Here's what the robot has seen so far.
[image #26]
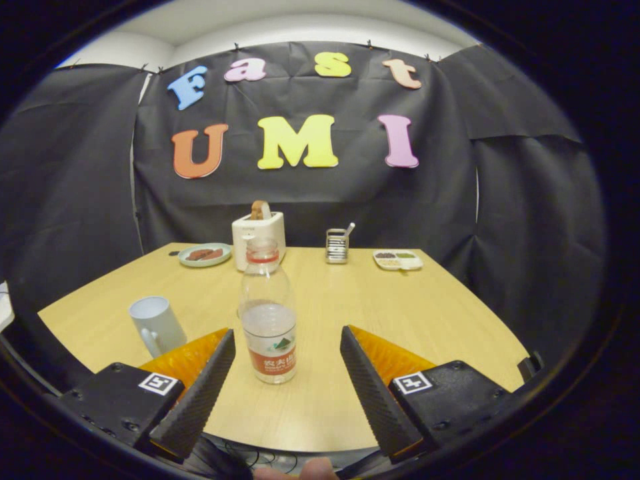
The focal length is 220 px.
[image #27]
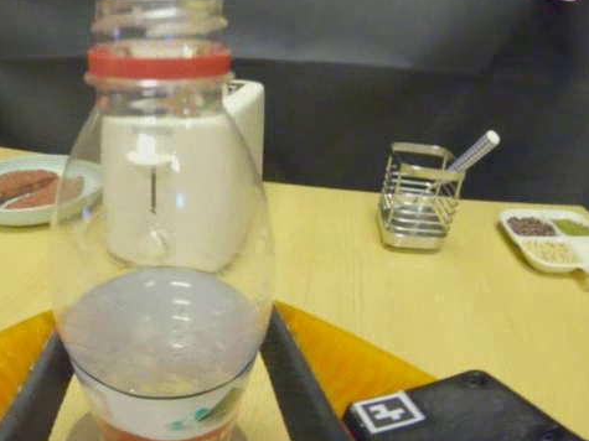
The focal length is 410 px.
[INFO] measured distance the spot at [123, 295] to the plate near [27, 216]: 39 centimetres
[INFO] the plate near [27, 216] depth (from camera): 39 centimetres
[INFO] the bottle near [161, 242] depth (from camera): 9 centimetres
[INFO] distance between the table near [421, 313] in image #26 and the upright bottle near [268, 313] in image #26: 36 centimetres
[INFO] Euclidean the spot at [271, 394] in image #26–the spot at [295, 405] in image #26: 4 centimetres
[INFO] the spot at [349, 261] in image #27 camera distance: 40 centimetres
